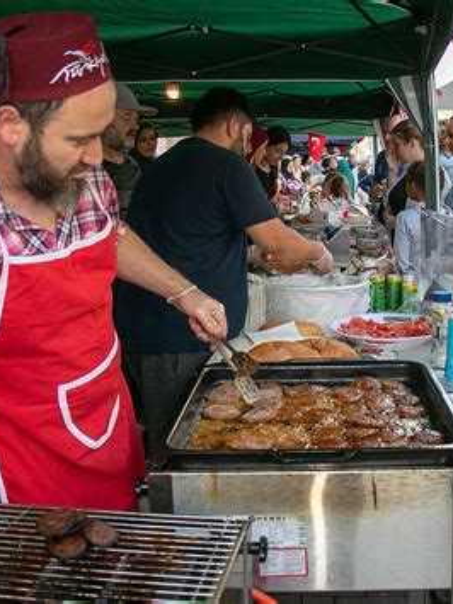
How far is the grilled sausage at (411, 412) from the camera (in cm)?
267.7
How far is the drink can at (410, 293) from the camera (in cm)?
412.1
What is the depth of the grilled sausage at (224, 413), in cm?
272.3
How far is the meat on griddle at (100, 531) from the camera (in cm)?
158.4
